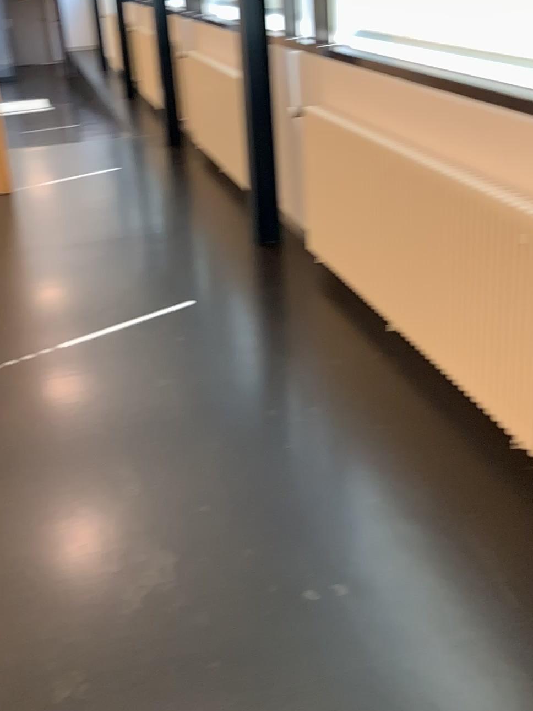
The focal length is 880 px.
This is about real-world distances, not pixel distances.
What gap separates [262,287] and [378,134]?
1.02 m

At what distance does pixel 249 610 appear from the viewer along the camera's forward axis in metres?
2.29

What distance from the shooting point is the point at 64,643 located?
2.24 m

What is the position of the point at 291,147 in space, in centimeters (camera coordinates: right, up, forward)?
(14, 118, 492)

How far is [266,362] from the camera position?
3.60 m

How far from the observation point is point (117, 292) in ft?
14.5

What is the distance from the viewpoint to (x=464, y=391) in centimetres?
327

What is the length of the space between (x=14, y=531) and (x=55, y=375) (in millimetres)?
1046

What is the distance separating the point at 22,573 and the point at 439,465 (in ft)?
4.25

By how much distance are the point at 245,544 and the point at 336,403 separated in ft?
2.78

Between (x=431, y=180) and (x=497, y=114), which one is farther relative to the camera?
(x=431, y=180)

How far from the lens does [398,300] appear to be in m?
3.82

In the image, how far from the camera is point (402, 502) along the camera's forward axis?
267 cm

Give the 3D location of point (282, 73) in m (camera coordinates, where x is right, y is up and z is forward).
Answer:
(0.09, 1.56, 4.78)

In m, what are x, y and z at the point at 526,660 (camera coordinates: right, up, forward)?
(0.60, -0.70, 2.08)

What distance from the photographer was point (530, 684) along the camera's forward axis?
6.60ft

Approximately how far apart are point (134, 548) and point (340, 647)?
699 millimetres

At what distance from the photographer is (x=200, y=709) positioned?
79.5 inches

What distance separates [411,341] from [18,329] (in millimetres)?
1780
